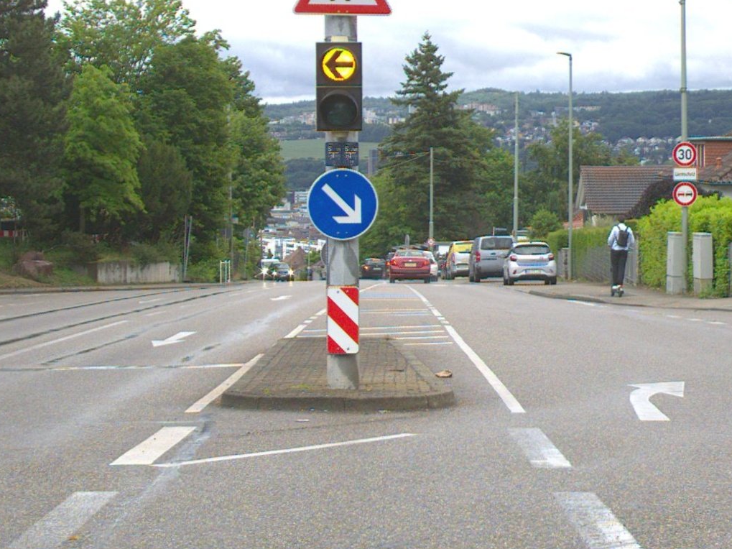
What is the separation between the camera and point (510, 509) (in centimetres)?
1287

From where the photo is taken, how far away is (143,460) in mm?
15580

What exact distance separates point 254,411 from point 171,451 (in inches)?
162

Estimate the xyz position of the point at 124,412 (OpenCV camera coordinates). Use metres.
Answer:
(-1.93, 1.10, 19.75)

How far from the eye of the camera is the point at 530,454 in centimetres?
1604

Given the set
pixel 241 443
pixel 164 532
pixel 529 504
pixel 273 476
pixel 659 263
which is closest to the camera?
pixel 164 532

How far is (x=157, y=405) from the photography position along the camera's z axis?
20.5 metres

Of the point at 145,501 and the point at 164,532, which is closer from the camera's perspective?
the point at 164,532

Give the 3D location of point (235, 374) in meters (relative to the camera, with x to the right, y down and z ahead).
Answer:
(-1.30, 0.99, 24.78)

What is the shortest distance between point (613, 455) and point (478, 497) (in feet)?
10.1

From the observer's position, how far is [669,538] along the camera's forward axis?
11.7 metres

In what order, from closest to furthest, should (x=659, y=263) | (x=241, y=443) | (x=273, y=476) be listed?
(x=273, y=476) → (x=241, y=443) → (x=659, y=263)

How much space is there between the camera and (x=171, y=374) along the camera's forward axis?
24.8 metres

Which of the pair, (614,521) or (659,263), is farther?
(659,263)

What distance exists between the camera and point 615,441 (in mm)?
17048

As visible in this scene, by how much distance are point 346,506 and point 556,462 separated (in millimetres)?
2557

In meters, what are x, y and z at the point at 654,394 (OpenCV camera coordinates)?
(2.54, 1.05, 21.62)

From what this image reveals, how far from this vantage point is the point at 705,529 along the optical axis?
39.7 ft

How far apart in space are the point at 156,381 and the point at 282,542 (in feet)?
39.5

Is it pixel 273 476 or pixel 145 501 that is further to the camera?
pixel 273 476

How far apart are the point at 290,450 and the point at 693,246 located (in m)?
45.6

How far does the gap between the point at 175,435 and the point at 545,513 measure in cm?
513

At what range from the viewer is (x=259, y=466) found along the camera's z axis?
49.6ft
